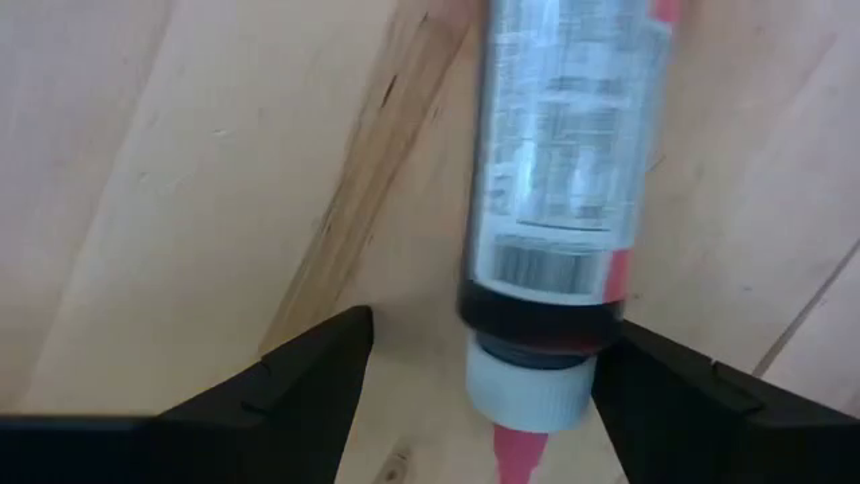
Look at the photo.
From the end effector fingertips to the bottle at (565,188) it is 4.8 centimetres.
